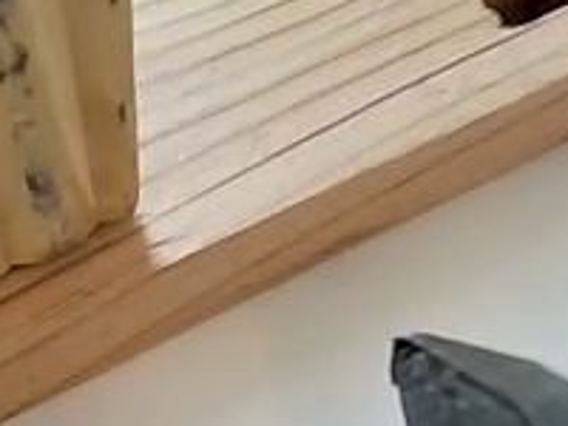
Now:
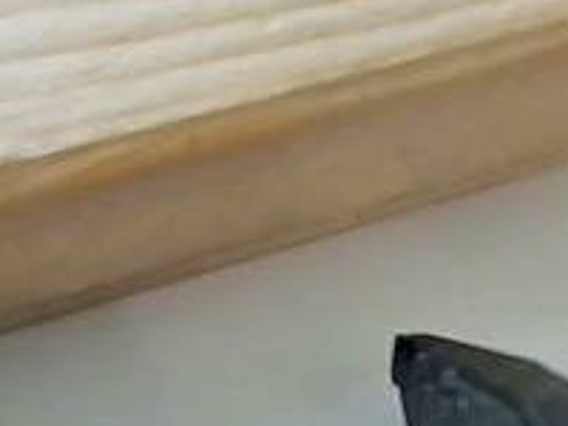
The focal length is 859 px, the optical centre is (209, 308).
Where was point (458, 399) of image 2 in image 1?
on the gripper
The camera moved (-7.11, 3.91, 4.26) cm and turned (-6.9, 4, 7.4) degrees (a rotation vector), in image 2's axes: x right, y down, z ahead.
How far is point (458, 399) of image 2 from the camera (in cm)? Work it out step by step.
Match in image 1: it moves with the camera, so can't triangulate
Estimated depth ≈ 8.3 cm
